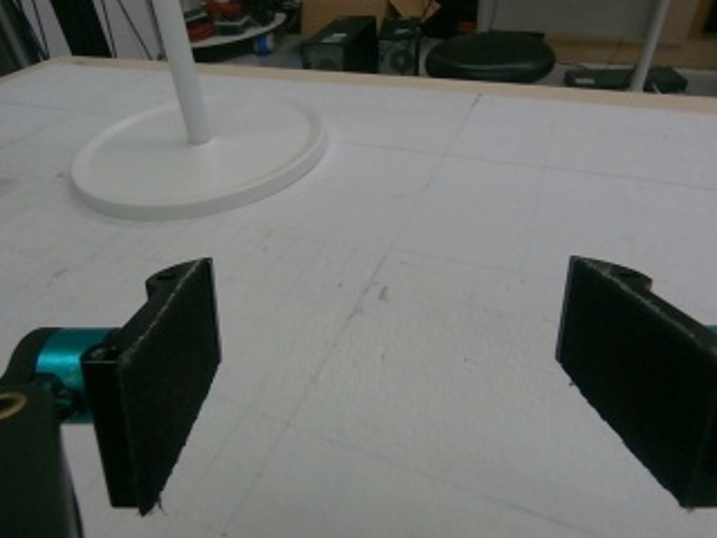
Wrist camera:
Is the gap between the camera and the surface at (90,402) smaller than 30 millimeters?
A. No
B. Yes
A
How far do you reckon the surface at (377,43) is from the surface at (337,169)?
A. 1698 millimeters
B. 786 millimeters
A
At what distance from the camera does the surface at (28,319) appear?
A. 183 millimeters
B. 371 millimeters
C. 260 millimeters
C
Which is the more faraway one, the surface at (249,104) or the surface at (337,169)?
A. the surface at (337,169)
B. the surface at (249,104)
B
Which is nearer in depth, the surface at (594,442) or the surface at (704,90)?
A. the surface at (704,90)
B. the surface at (594,442)
B
How far does the surface at (377,43) lie from the point of view of this shot?
A. 1871 millimeters
B. 1039 millimeters
A
